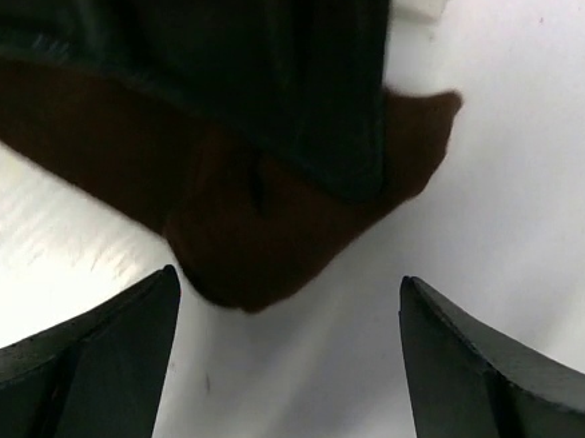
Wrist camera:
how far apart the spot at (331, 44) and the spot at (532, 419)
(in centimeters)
9.1
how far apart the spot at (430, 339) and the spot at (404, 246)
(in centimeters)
7.4
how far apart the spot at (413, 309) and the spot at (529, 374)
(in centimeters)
5.2
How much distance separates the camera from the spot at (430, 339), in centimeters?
11.3
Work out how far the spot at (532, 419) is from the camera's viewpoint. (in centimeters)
6.1
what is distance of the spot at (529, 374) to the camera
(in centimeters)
8.0
